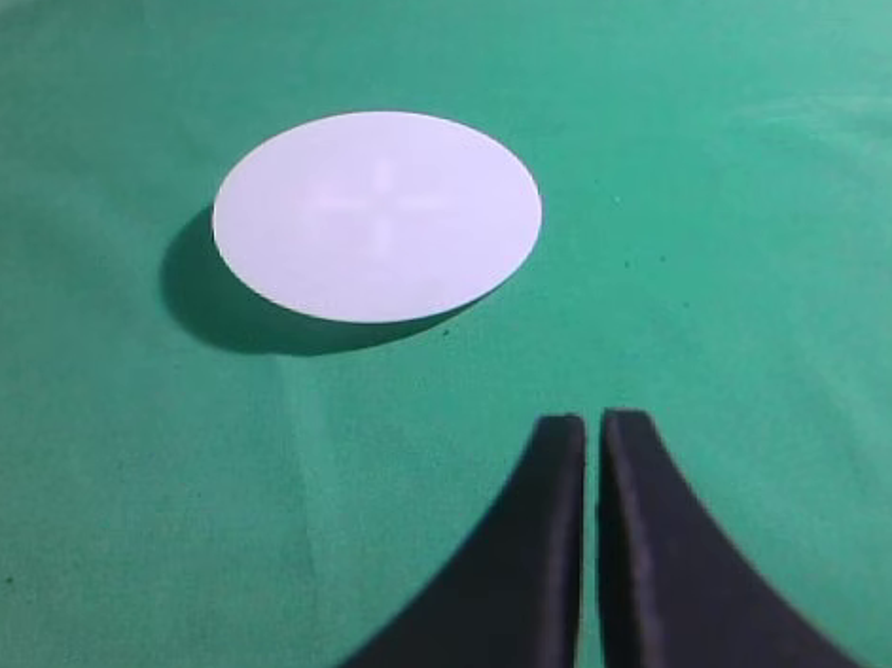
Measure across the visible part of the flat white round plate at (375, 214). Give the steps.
Physical span ≈ 11.9 cm
Opposite edges: (213, 217), (540, 217)
Span in the image = 540 - 213 = 327 px
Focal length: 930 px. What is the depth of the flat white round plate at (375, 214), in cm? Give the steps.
Depth = focal length * physical span / span in the image = 930 * 11.9 / 327 = 33.8 cm
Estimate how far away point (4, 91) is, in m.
0.438
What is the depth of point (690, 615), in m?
0.074
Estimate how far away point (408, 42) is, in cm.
46.3
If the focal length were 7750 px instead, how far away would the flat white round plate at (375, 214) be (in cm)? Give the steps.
Depth = focal length * physical span / span in the image = 7750 * 11.9 / 327 = 282.0 cm
